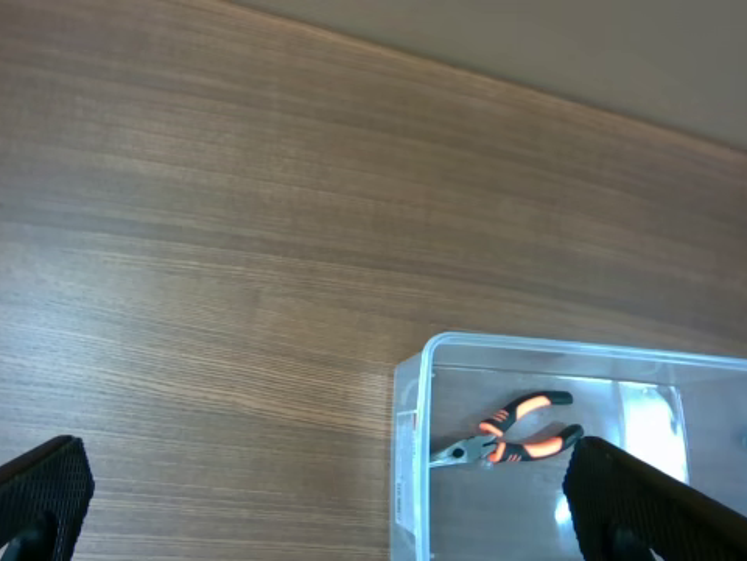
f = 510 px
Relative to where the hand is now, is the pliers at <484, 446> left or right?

right

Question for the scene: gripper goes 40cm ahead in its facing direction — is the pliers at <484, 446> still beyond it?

no

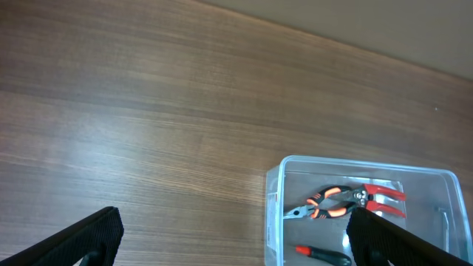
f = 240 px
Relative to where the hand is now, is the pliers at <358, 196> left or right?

right

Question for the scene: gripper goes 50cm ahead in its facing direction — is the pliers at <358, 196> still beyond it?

no

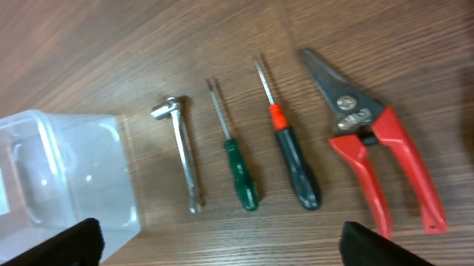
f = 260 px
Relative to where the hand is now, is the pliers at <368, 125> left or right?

right

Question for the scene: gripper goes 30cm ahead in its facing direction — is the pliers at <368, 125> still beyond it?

no

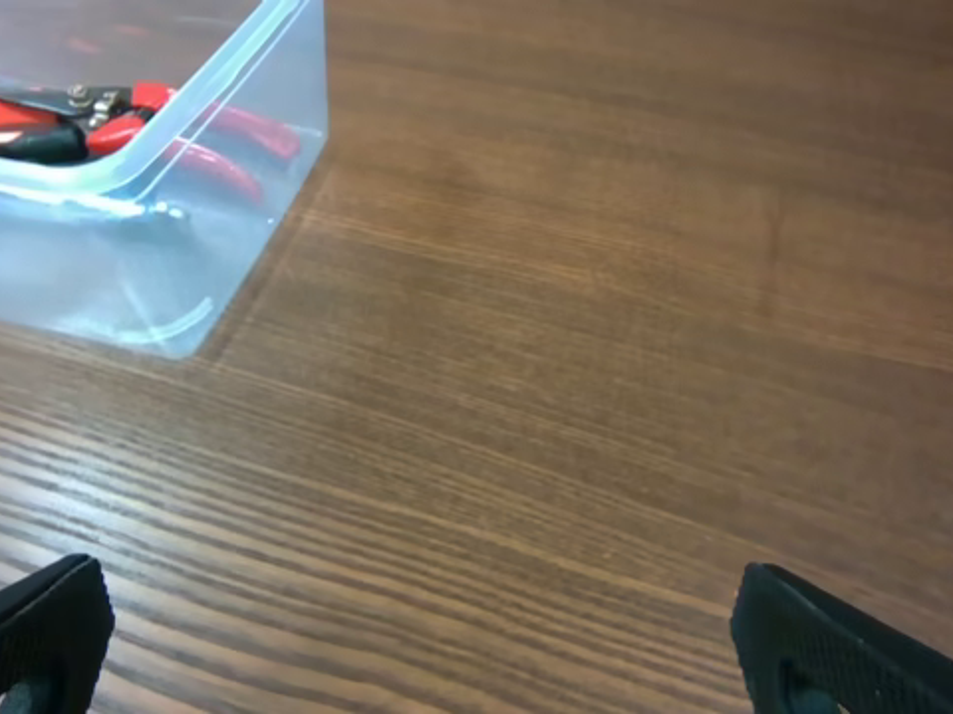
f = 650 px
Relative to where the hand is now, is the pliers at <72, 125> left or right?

left

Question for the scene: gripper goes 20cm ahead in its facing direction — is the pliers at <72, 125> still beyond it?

yes

